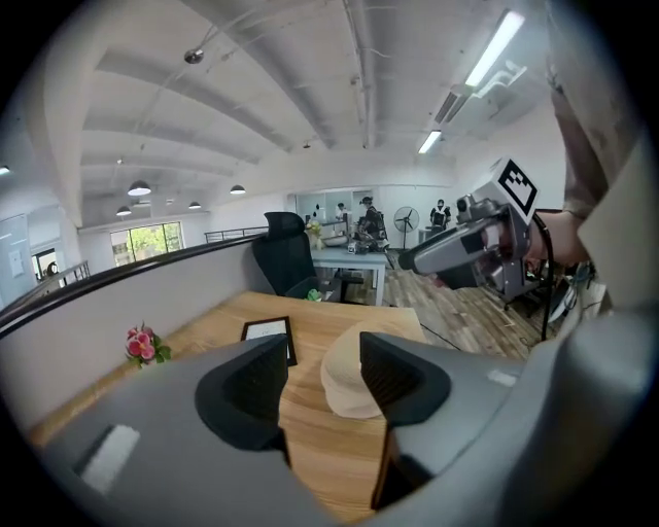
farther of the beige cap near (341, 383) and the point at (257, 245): the point at (257, 245)
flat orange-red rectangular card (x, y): no flat orange-red rectangular card in this image
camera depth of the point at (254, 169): 5.4m
